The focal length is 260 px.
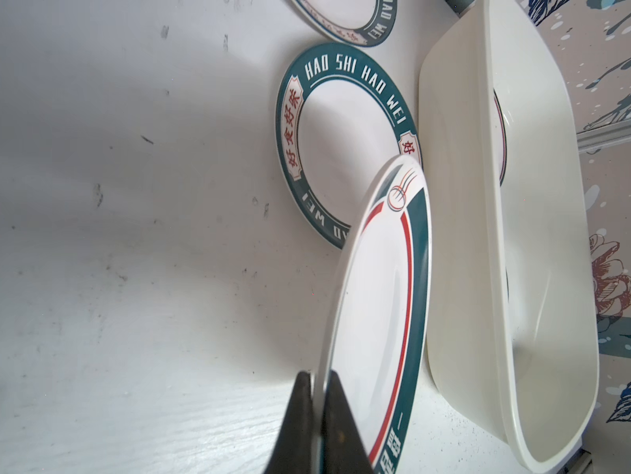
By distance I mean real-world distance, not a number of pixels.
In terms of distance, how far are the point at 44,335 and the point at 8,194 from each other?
0.06 metres

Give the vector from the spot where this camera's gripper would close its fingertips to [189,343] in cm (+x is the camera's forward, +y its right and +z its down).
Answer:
(6.7, -7.7, 1.2)

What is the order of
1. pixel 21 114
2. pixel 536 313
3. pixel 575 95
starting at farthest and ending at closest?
pixel 575 95, pixel 536 313, pixel 21 114

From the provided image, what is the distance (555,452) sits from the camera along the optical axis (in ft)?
0.87

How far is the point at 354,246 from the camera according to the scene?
94 millimetres

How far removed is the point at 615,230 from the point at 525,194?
0.43m

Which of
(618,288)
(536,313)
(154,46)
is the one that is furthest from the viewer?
(618,288)

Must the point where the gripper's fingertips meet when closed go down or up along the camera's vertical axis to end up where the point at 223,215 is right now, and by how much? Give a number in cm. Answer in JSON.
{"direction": "up", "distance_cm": 6.2}

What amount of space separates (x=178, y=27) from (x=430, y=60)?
0.27m

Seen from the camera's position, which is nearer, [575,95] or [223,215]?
[223,215]

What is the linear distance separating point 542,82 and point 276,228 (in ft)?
1.60

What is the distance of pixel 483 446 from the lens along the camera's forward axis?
35.7 cm

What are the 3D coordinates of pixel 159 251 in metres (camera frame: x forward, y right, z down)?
(0.158, -0.093, 0.008)

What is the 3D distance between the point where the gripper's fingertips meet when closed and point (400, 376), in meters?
0.12

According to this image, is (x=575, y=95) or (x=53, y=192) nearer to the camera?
(x=53, y=192)

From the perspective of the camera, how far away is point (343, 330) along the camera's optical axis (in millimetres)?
124

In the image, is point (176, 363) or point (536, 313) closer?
point (176, 363)

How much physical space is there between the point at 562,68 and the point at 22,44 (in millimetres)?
794

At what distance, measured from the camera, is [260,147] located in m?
0.20

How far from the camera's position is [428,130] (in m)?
0.29

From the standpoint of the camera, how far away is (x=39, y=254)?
0.13 meters

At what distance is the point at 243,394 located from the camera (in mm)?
179

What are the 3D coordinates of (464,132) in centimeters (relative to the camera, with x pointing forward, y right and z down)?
(24.9, 14.1, -9.2)

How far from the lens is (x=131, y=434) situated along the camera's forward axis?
0.475ft

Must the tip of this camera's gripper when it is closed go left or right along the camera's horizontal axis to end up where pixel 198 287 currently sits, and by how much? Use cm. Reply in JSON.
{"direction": "left", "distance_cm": 7.4}

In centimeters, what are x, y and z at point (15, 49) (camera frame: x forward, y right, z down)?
(12.8, -14.7, -8.6)

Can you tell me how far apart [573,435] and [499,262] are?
247 millimetres
